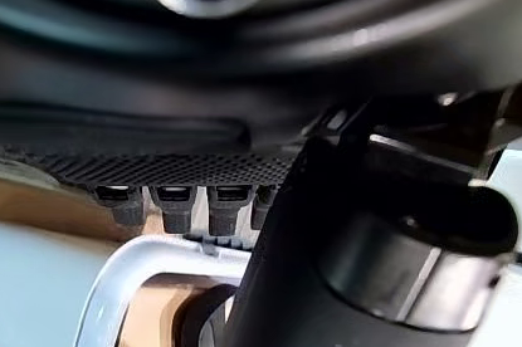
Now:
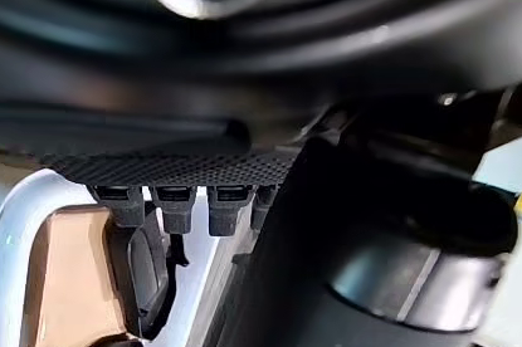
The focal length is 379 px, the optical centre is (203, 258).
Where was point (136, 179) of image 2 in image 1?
on the gripper
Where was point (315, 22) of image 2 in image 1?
on the gripper
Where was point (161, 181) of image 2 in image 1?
on the gripper
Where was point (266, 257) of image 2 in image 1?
on the gripper
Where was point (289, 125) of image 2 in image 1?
on the gripper
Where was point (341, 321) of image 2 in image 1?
on the gripper
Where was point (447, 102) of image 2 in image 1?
on the gripper
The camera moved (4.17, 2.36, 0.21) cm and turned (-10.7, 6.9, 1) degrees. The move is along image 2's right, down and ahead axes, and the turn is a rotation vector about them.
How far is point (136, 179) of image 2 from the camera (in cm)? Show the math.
Same point in image 1: it moves with the camera, so can't triangulate
Depth by eye ~ 9.9 cm
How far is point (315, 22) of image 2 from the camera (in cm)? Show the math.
Same point in image 1: it moves with the camera, so can't triangulate
Depth by eye ~ 4.2 cm
